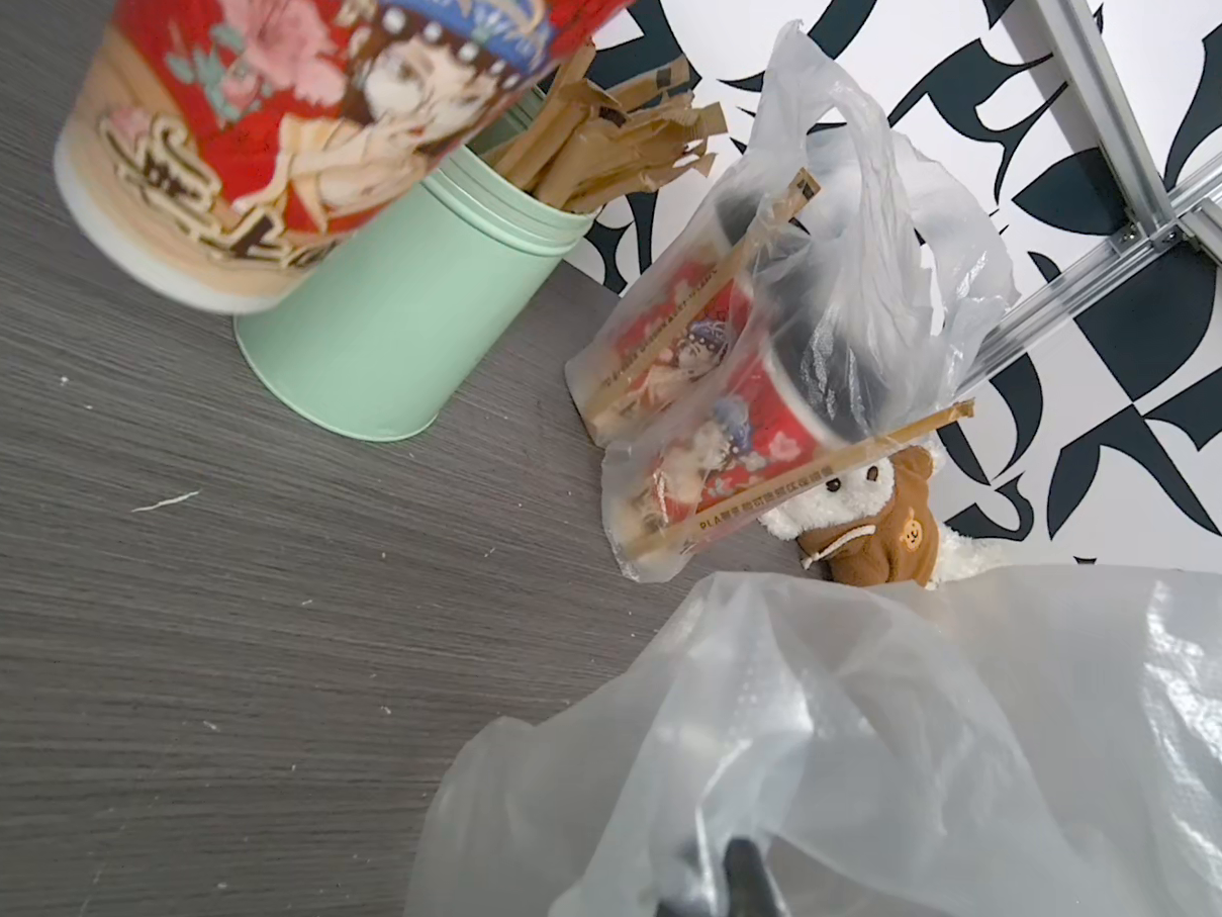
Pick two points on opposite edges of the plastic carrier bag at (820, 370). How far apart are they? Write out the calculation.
Physical size ~ 18.7 cm
Edges: (656, 265), (920, 434)
Apparent size = sqrt((920 - 656)**2 + (434 - 265)**2) = 313 px
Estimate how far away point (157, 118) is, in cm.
15.2
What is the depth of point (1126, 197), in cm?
70.6
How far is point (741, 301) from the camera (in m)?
0.374
